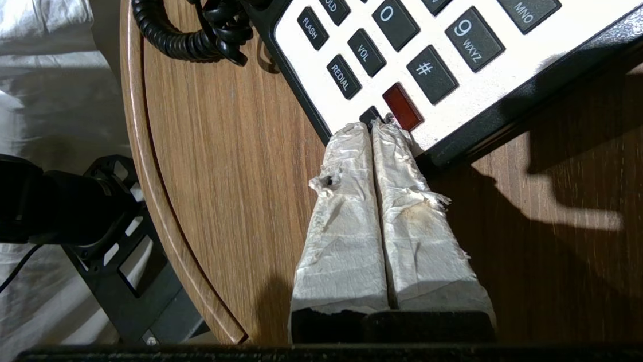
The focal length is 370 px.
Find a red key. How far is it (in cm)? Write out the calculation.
Location: (403, 106)
Edges: (389, 88), (415, 128)
Apparent size = sqrt((415 - 389)^2 + (128 - 88)^2) = 48 px
True size ≈ 1.5 cm
Depth = focal length * true size / apparent size = 370 * 1.5 / 48 = 11.6 cm
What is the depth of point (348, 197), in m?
0.092
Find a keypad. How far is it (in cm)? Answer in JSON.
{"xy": [427, 12], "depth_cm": 10.8}
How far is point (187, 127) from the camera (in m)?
0.249
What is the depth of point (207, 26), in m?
0.177
